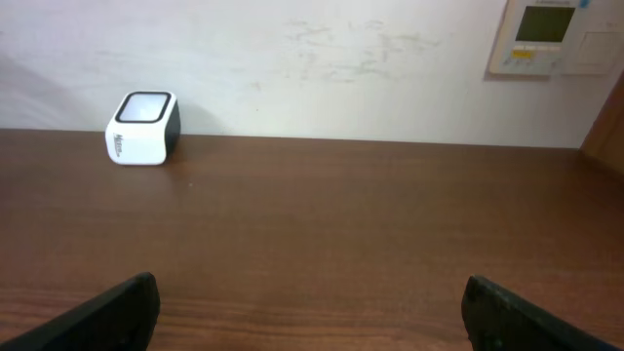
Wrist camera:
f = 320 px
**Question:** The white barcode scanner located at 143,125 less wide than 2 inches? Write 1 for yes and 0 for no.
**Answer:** 0

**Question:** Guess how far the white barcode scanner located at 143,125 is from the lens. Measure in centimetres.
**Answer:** 49.3 centimetres

